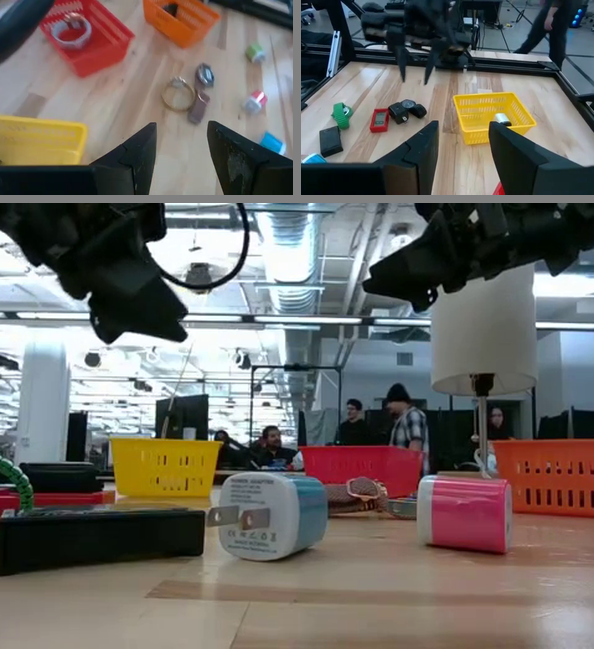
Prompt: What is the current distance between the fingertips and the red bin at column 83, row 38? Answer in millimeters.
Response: Around 288 mm.

